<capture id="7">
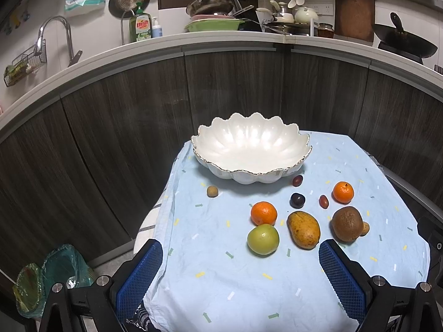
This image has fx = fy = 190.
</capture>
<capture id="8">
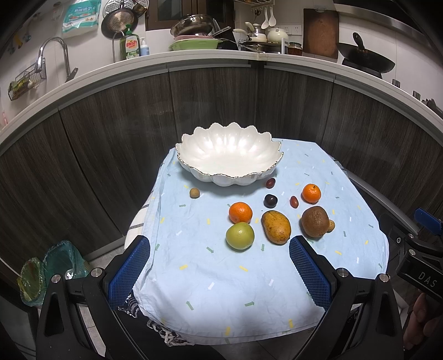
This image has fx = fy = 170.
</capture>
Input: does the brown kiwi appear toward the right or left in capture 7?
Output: Right.
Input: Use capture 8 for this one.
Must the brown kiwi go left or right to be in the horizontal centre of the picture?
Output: Left.
